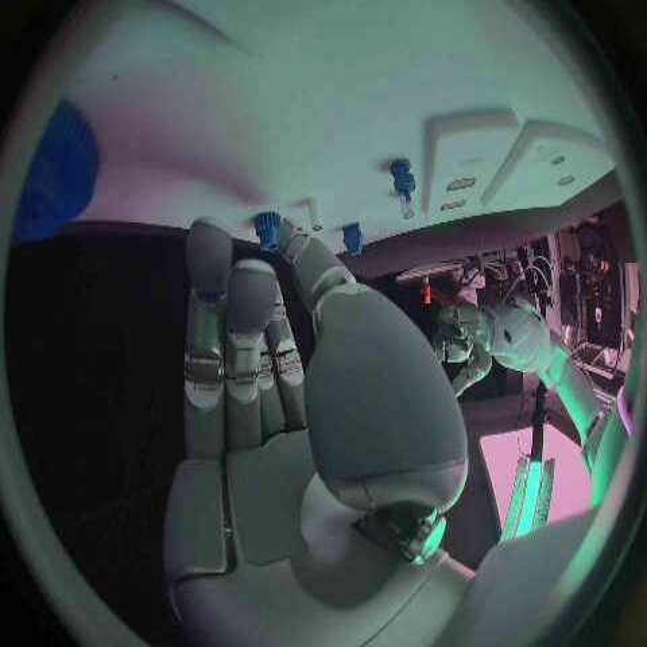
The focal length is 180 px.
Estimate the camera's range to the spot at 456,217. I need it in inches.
6.8 inches

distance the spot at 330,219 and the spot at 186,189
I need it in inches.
4.8 inches

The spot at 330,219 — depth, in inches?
6.3 inches

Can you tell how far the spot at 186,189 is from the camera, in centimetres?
7.5 centimetres

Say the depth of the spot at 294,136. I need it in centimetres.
6.7 centimetres

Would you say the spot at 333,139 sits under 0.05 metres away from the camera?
No

